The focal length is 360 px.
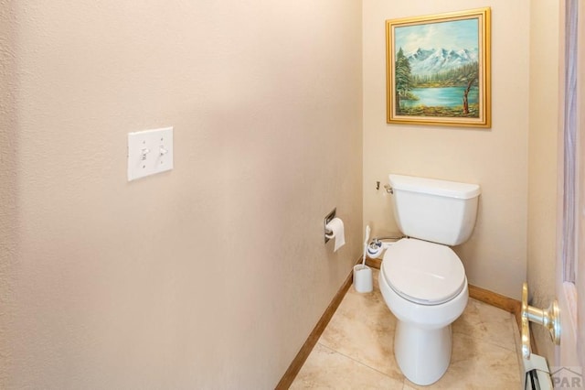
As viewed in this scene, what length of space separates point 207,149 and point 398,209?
1.42m

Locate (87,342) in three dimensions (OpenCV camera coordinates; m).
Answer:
(-0.43, 0.31, 0.75)

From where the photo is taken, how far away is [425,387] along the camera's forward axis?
5.17ft

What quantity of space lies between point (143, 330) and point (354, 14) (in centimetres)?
200

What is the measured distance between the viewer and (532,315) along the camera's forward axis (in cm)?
68

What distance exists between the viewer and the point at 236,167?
1144 mm

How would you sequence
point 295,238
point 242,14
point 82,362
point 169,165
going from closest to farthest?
point 82,362
point 169,165
point 242,14
point 295,238

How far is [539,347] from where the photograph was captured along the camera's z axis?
145 centimetres

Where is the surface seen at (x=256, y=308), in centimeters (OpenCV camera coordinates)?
(-13, 42, 132)

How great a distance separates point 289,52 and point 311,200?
2.15 ft

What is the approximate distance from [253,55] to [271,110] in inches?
8.1

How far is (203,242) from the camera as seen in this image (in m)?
1.04

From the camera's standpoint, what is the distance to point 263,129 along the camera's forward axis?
128 cm

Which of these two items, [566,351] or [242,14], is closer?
[566,351]

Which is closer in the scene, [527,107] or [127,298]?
[127,298]

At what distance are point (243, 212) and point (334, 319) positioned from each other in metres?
1.13

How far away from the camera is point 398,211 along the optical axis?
2.12 metres

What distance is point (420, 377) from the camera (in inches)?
62.7

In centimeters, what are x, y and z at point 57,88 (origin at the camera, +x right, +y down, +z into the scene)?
(-43, -19, 65)

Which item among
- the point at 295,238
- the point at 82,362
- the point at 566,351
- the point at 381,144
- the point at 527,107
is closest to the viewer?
the point at 566,351

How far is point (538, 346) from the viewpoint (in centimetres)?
148

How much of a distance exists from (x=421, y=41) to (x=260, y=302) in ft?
5.79

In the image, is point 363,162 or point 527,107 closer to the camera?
point 527,107
